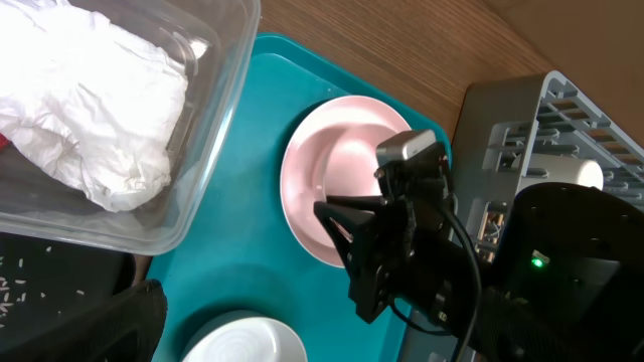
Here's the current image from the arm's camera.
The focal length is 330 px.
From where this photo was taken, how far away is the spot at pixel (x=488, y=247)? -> 36.5 cm.
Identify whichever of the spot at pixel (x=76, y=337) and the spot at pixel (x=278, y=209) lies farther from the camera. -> The spot at pixel (x=278, y=209).
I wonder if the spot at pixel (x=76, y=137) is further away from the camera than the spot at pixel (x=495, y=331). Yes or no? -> Yes.
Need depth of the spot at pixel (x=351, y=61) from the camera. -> 36.9 cm.
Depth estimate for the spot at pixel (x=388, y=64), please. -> 39.3 cm.
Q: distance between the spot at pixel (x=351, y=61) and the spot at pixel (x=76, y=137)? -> 27.0 cm.
